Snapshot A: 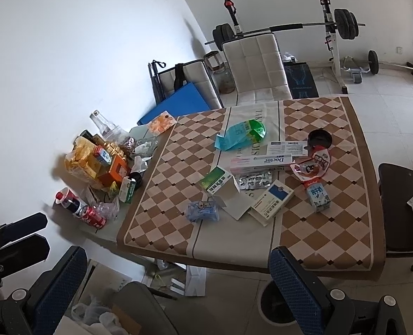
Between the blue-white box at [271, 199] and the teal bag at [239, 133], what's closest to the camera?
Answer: It's the blue-white box.
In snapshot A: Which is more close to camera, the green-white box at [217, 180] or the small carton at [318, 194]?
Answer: Closer: the small carton
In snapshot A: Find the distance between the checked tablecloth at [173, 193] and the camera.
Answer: Around 78cm.
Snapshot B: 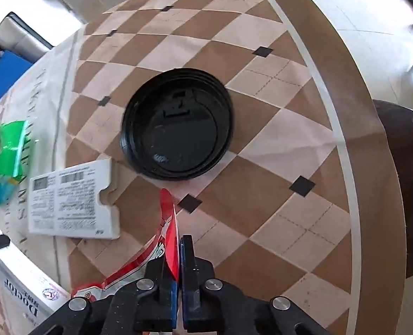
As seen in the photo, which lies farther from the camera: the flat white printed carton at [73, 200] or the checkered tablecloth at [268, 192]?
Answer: It would be the flat white printed carton.
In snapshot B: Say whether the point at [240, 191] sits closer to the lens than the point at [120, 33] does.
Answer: yes
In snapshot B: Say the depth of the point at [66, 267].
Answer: Looks like 18cm.
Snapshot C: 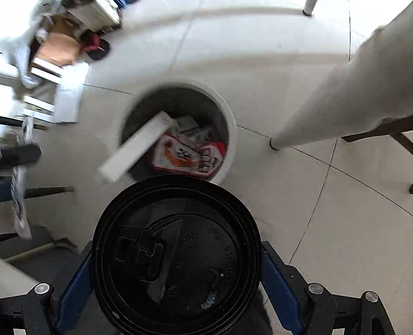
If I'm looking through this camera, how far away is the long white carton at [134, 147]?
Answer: Roughly 38cm.
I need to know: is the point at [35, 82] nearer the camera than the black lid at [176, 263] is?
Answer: no
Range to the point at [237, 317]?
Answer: The depth is 8cm.
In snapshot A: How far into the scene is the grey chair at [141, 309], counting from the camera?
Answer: It's 78cm away.
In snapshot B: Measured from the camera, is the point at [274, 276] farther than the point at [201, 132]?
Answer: no
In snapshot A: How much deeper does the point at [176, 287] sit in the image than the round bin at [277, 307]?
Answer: Estimated 29cm.
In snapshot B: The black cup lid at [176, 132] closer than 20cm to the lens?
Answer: yes
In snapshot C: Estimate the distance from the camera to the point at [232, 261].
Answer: Roughly 10cm.
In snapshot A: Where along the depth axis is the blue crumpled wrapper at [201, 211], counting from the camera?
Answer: 64cm, roughly.
